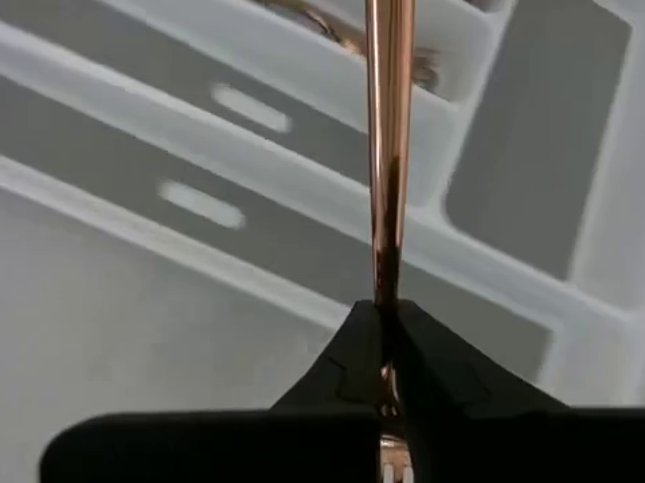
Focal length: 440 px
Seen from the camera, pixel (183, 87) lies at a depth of 9.0 in.
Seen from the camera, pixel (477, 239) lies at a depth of 9.8 in.
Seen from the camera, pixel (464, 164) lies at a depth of 10.1 in.
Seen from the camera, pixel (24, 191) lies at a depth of 8.2 in.
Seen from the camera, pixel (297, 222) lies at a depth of 9.0 in.
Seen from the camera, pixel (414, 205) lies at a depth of 8.3 in.
